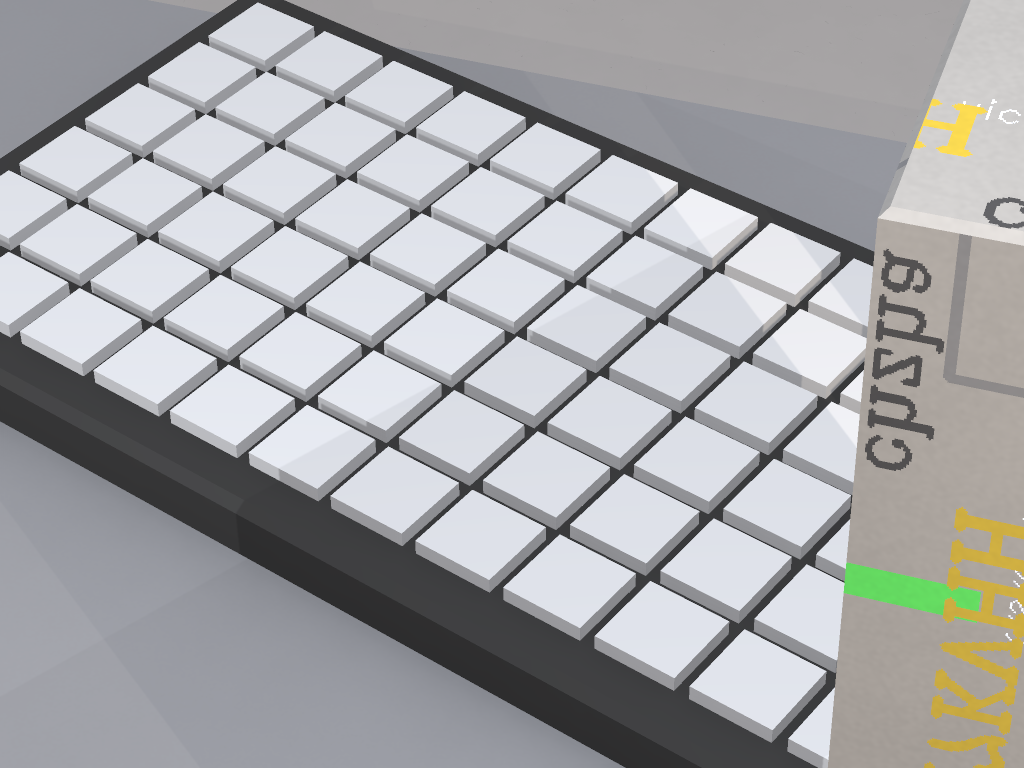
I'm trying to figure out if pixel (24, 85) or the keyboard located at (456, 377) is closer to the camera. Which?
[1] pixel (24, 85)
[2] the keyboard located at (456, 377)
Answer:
[2]
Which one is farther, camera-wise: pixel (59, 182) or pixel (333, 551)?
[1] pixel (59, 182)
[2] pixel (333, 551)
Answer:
[1]
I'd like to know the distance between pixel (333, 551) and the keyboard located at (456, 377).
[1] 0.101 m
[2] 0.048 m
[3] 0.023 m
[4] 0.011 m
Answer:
[2]
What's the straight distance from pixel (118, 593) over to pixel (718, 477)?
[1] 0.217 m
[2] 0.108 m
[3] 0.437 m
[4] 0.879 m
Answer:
[2]
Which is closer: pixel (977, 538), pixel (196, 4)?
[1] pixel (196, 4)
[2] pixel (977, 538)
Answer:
[2]
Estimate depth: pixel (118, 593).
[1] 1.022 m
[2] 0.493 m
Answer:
[2]
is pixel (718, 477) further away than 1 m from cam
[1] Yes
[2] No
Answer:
[2]
